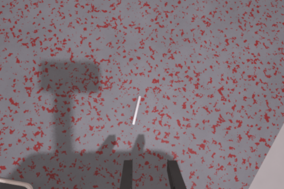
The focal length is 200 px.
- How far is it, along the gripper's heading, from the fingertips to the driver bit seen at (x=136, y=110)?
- Looking down the gripper's axis, the fingertips are behind the driver bit seen at (x=136, y=110) by 10.0 cm.
